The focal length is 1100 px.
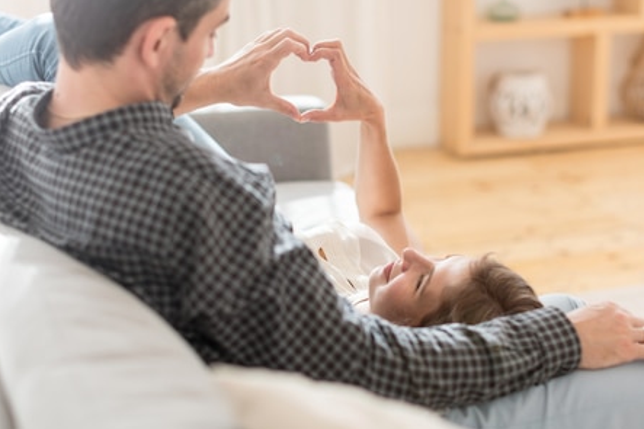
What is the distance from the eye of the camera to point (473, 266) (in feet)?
5.20

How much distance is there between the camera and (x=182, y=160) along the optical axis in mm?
1125

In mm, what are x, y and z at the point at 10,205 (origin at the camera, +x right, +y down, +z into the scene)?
(-379, -11, 1333)

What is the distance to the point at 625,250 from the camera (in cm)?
320

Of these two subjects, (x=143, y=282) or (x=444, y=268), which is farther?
(x=444, y=268)

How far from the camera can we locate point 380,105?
6.80ft

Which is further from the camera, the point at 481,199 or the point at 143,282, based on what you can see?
the point at 481,199

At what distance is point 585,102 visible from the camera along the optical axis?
432 cm

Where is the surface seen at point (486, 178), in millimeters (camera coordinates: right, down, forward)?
(583, -129, 3907)

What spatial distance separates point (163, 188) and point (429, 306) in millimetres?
618

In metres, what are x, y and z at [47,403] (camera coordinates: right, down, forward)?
(-0.21, 0.14, 0.84)

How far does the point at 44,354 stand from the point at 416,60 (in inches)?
137

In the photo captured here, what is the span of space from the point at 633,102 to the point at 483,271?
10.00 feet

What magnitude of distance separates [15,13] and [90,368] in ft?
9.66

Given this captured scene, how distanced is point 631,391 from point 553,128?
306 centimetres

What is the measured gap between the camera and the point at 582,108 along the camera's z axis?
14.3ft

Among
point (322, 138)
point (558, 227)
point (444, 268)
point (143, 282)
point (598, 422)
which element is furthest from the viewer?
point (558, 227)

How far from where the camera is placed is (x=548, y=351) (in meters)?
1.35

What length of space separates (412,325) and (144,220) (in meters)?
0.63

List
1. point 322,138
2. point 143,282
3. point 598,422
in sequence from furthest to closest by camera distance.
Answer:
point 322,138
point 598,422
point 143,282

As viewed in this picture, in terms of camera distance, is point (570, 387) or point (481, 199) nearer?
point (570, 387)

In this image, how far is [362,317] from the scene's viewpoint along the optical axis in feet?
4.28

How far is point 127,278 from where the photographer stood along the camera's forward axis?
3.73ft
